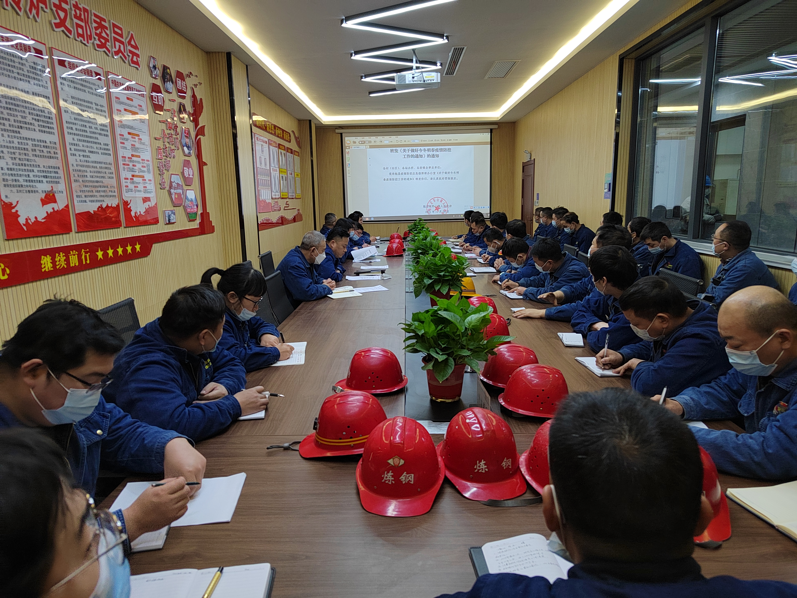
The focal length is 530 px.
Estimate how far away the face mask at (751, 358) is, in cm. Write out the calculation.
Edges: (731, 365), (783, 350)
Real size across the view ~ 14.1 cm
Size in the image = sqrt((783 - 731)**2 + (365 - 350)**2) = 54 px
Depth = focal length * real size / size in the image = 530 * 14.1 / 54 = 138.4 cm
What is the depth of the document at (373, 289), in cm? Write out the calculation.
Edges: (354, 290), (386, 287)
Real size across the view ~ 24.7 cm
Size in the image = sqrt((386 - 354)**2 + (290 - 287)**2) = 32 px
Depth = focal length * real size / size in the image = 530 * 24.7 / 32 = 409.1 cm
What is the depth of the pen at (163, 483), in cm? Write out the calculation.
Edges: (150, 484), (200, 482)
Real size across the view ~ 10.7 cm
Size in the image = sqrt((200 - 150)**2 + (484 - 482)**2) = 50 px
Depth = focal length * real size / size in the image = 530 * 10.7 / 50 = 113.4 cm
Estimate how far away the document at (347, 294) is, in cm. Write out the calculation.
Edges: (327, 295), (359, 292)
Real size across the view ~ 23.7 cm
Size in the image = sqrt((359 - 327)**2 + (295 - 292)**2) = 32 px
Depth = focal length * real size / size in the image = 530 * 23.7 / 32 = 392.5 cm
